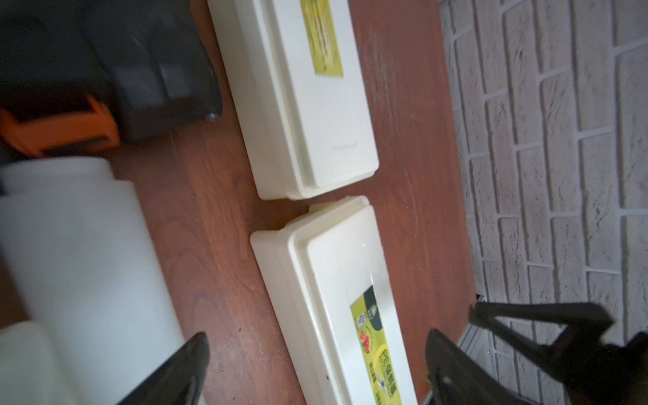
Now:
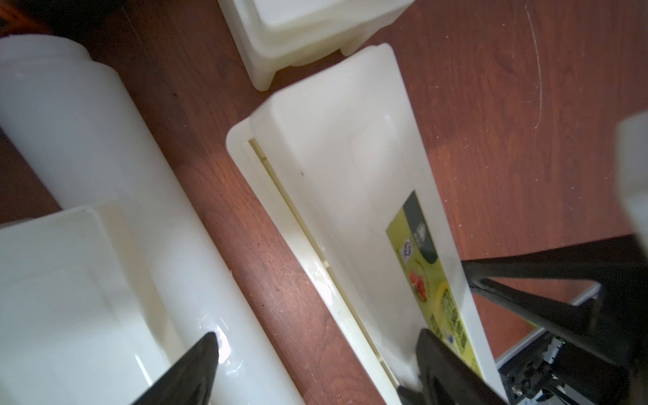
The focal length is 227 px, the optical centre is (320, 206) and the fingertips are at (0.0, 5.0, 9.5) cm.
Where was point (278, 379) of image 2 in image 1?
out of view
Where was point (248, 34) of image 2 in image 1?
[298, 184]
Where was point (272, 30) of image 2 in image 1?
[317, 188]
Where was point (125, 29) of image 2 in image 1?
[165, 141]
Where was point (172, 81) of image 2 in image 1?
[194, 184]
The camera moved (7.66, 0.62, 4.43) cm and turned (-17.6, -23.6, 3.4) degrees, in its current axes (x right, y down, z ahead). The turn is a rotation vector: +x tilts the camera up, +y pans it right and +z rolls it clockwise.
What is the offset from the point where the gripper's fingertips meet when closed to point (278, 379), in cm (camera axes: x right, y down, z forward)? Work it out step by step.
Match in image 1: out of view, so can't triangulate
Depth ≈ 20.6 cm
Right of the camera ≈ -3.7 cm
Down from the camera ≈ 14.7 cm
From the fingertips = (right, down, depth) - fingertips = (-3.7, 14.7, 20.6) - (0.0, 5.0, 9.5) = (-3.7, 9.7, 11.1) cm
If I closed now, would that point be between the fingertips? no
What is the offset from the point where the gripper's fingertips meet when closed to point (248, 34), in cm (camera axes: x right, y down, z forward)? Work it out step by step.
Match in image 1: (298, 184)
Lens distortion: small
Corrected for the turn = (298, 184) rotated by (17.6, 23.6, -3.4) degrees = (393, 104)
Shift in x = 393 - 248 = 145 px
Pixels from centre = 393 - 320 = 73 px
Depth = (focal length × move right - pixels from centre × move ahead) / shift = (227 × 7.66 - 73 × 4.43) / 145 = (1738.82 - 323.39) / 145 = 1415.43 / 145 = 9.8 cm
Right of the camera ≈ -3.1 cm
Down from the camera ≈ -7.0 cm
From the fingertips = (right, down, depth) - fingertips = (-3.1, -7.0, 9.8) - (0.0, 5.0, 9.5) = (-3.1, -12.0, 0.3) cm
If I closed now, would that point be between the fingertips? no
